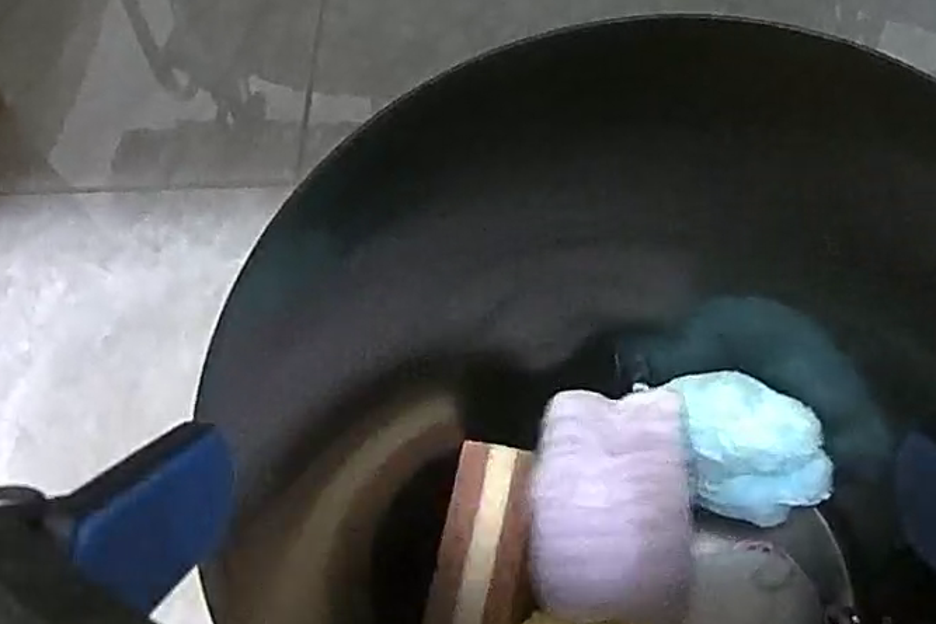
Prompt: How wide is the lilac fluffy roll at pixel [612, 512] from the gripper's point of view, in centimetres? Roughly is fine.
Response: 6 cm

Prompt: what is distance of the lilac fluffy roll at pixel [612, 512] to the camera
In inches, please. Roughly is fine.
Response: 15 in

